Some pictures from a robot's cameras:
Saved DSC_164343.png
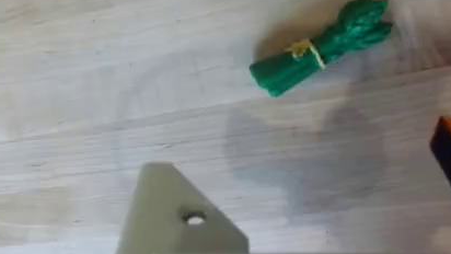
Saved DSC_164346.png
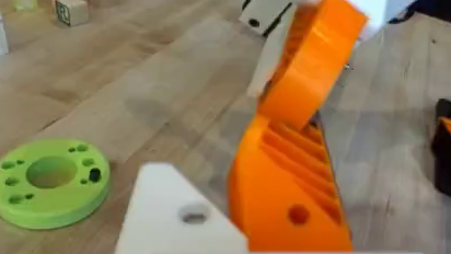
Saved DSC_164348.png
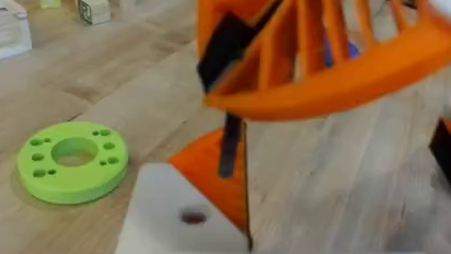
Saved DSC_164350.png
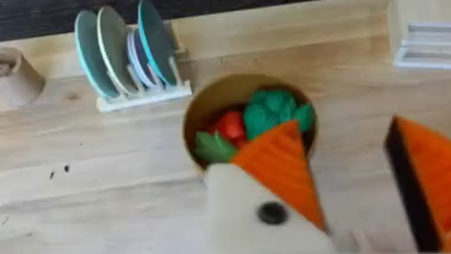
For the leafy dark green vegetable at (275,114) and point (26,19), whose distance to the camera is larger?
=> point (26,19)
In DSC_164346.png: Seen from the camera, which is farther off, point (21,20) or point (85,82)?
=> point (21,20)
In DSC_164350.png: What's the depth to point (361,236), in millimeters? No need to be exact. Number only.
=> 437
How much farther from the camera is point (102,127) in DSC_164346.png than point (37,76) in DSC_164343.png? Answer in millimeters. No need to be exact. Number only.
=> 71
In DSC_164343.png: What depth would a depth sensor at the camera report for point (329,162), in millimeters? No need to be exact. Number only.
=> 289
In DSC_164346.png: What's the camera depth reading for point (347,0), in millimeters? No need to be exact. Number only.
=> 158
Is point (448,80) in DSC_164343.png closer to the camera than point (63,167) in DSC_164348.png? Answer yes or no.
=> Yes.
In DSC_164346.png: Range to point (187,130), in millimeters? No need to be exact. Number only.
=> 431
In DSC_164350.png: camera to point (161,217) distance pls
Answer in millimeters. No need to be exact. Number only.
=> 474
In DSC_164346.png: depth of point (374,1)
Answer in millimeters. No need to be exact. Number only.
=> 164
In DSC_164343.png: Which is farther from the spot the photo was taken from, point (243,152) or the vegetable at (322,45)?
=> point (243,152)
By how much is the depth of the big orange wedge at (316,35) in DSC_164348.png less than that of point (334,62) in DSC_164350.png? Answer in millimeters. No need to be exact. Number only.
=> 447
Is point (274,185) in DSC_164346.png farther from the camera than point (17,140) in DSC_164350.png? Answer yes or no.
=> No.
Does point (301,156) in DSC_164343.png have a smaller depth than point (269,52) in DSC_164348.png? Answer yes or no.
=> No.
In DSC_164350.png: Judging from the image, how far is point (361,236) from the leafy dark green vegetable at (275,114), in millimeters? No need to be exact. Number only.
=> 169
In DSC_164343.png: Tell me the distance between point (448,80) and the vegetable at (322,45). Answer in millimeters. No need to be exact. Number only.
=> 90
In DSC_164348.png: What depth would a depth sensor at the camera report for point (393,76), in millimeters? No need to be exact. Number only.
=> 94
